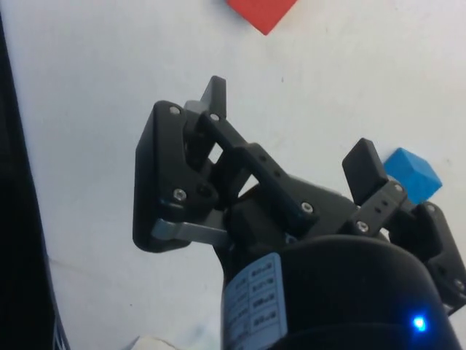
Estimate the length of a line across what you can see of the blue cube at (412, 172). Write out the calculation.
Physical size: about 6.9 cm
Edges: (394, 152), (431, 195)
Apparent size = sqrt((431 - 394)^2 + (195 - 152)^2) = 57 px
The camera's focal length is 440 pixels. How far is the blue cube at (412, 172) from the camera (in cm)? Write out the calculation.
Depth = focal length * physical size / apparent size = 440 * 6.9 / 57 = 53.3 cm
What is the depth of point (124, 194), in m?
0.59
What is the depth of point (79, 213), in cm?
60.8
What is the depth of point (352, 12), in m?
0.46
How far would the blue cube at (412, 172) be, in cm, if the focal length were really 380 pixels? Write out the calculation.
Depth = focal length * physical size / apparent size = 380 * 6.9 / 57 = 46.0 cm
